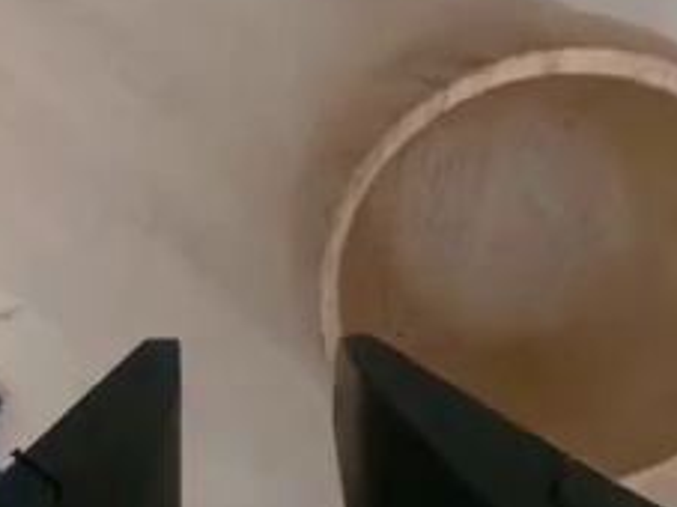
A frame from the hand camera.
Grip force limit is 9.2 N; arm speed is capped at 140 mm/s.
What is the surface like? pale, off-white and fairly plain
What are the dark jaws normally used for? gripping objects
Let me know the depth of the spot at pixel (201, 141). 236mm
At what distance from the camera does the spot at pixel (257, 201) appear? 241mm
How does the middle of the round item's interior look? a paler, greyish mottled patch
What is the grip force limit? 9.2 N
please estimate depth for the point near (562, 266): 245mm
